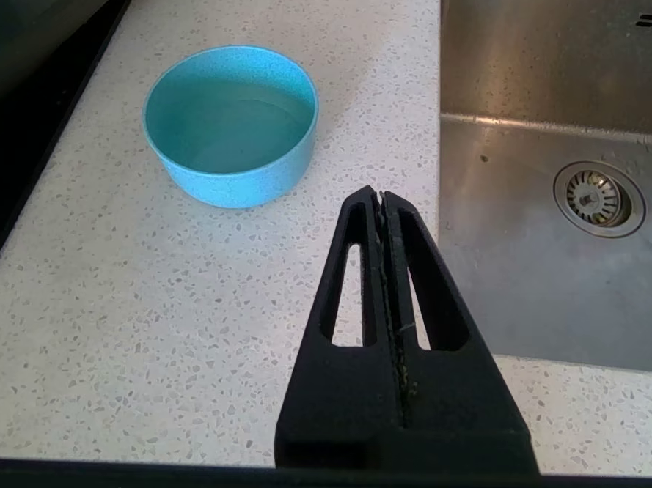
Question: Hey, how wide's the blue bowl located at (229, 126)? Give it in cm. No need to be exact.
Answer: 11 centimeters

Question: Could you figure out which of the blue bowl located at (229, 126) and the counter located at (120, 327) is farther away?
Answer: My answer is the blue bowl.

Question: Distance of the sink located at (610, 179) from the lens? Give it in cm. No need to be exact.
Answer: About 50 centimeters.

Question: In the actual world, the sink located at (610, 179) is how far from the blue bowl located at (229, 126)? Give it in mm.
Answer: 402 millimeters

